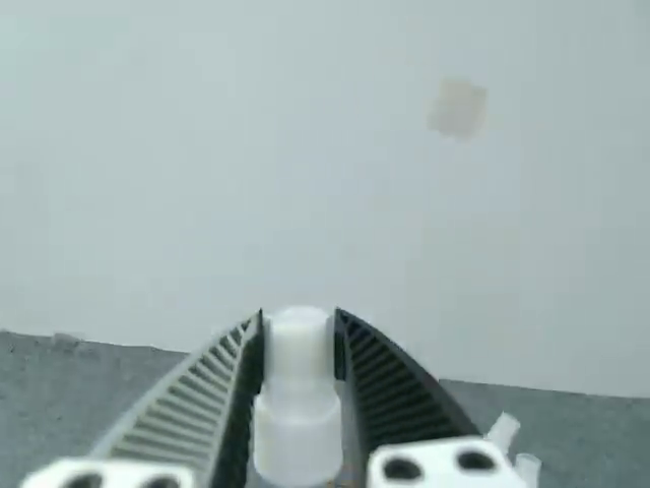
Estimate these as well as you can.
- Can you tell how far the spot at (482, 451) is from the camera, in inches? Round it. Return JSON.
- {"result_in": 3}
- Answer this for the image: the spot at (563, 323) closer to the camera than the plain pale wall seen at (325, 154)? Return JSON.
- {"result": false}
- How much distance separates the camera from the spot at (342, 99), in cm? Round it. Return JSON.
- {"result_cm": 48}
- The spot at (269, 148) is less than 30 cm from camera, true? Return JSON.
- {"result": false}
